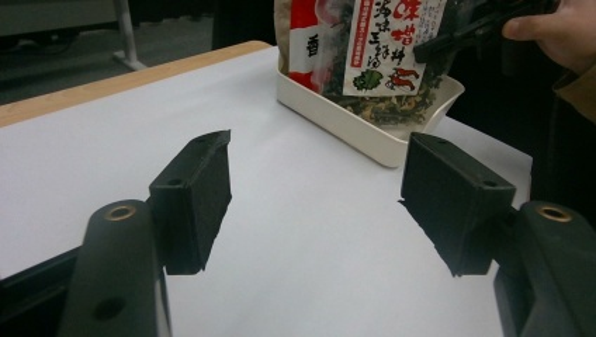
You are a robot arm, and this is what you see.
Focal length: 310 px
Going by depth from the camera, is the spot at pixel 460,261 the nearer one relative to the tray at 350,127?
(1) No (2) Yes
2
